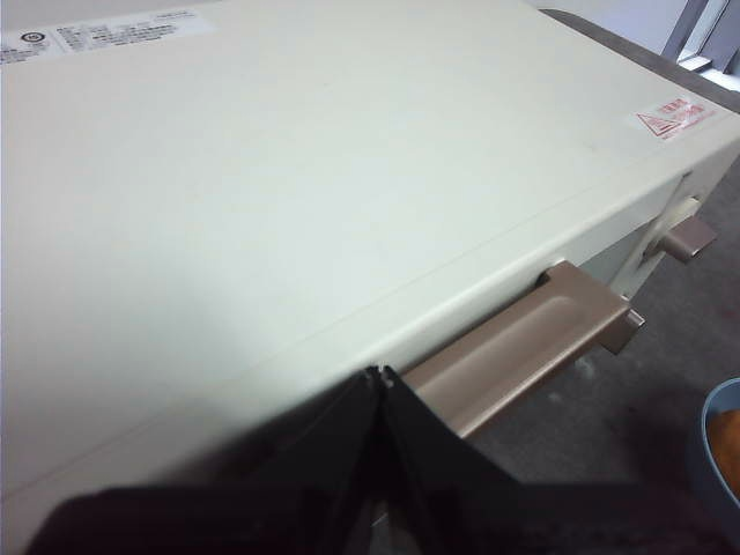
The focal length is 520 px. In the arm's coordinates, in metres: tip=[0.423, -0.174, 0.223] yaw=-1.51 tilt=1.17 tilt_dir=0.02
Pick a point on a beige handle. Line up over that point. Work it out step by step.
Beige handle: at (520, 348)
Going straight down, the gripper lands at: (380, 414)
Offset right in the image: about 0.045 m
Offset up in the image: about 0.034 m
Image right, in the arm's axes = (cos(yaw), sin(yaw)) = (cos(-1.51), sin(-1.51)) = (0.061, -0.998)
Image up, in the arm's axes = (-sin(yaw), cos(yaw)) = (0.998, 0.061)
Move = offset right * image right + offset up * image up = 0.045 * (0.061, -0.998) + 0.034 * (0.998, 0.061) = (0.037, -0.043) m
New position = tip + move = (0.423, -0.174) + (0.037, -0.043) = (0.460, -0.217) m
Length of the move = sqrt(0.037^2 + (-0.043)^2) = 0.057 m
Lined up before the move (within 0.02 m)? 0.057 >= 0.02, so no
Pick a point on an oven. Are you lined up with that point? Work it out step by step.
Oven: at (290, 174)
Going straight down, the gripper lands at: (380, 414)
Offset right in the image: about -0.032 m
Offset up in the image: about 0.093 m
Image right, in the arm's axes = (cos(yaw), sin(yaw)) = (cos(-1.51), sin(-1.51)) = (0.061, -0.998)
Image up, in the arm's axes = (-sin(yaw), cos(yaw)) = (0.998, 0.061)
Move = offset right * image right + offset up * image up = -0.032 * (0.061, -0.998) + 0.093 * (0.998, 0.061) = (0.091, 0.038) m
New position = tip + move = (0.423, -0.174) + (0.091, 0.038) = (0.514, -0.136) m
Length of the move = sqrt(0.091^2 + 0.038^2) = 0.099 m
Lined up (within 0.02 m)? 0.099 >= 0.02, so no
